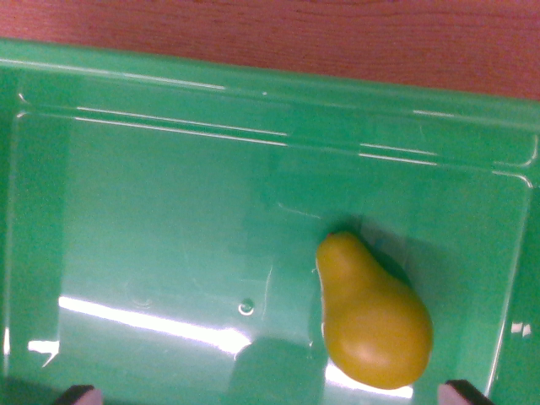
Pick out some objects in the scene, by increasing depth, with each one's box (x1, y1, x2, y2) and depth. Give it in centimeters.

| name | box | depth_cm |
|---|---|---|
| yellow-brown pear | [316, 232, 433, 389] | 29.0 |
| green plastic tray | [0, 40, 540, 405] | 35.6 |

